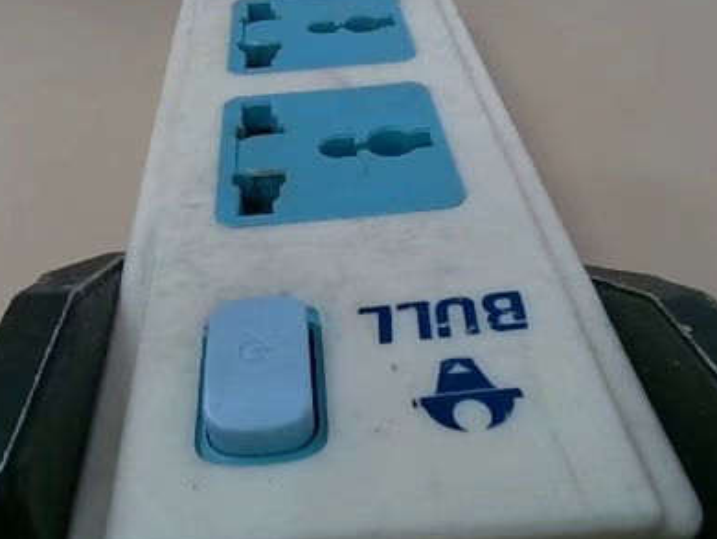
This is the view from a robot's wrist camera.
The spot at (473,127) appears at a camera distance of 11 centimeters.
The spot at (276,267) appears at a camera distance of 8 centimeters.
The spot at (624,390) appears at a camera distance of 7 centimeters.
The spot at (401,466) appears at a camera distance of 7 centimeters.
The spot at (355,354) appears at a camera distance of 8 centimeters.
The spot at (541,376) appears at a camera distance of 7 centimeters.
